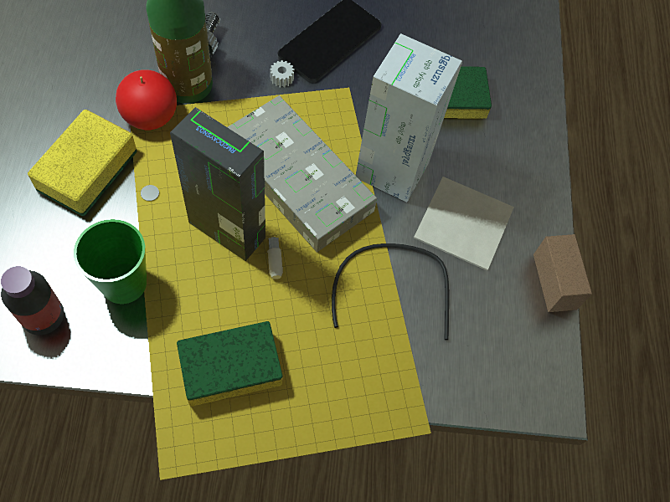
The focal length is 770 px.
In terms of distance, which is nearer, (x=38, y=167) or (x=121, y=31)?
(x=38, y=167)

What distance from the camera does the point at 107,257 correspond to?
0.873 meters

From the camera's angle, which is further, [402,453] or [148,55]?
[402,453]

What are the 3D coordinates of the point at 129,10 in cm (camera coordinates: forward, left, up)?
(107.1, 28.6, 33.5)

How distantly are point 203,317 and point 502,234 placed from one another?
37.7 centimetres

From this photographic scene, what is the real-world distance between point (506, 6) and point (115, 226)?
2.157 ft

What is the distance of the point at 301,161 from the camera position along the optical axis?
3.076 ft

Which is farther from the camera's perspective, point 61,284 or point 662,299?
point 662,299

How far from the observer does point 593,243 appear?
6.067ft

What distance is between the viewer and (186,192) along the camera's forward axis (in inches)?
33.77

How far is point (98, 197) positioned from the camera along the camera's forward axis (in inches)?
36.71

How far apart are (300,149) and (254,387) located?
0.984 feet

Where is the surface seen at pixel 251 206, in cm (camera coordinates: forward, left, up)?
(82.0, 8.9, 4.8)

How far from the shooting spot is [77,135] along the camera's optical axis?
3.040 ft

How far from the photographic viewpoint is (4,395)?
159.0 centimetres

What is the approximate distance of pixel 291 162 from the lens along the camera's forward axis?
936 mm

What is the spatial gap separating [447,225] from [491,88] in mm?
231
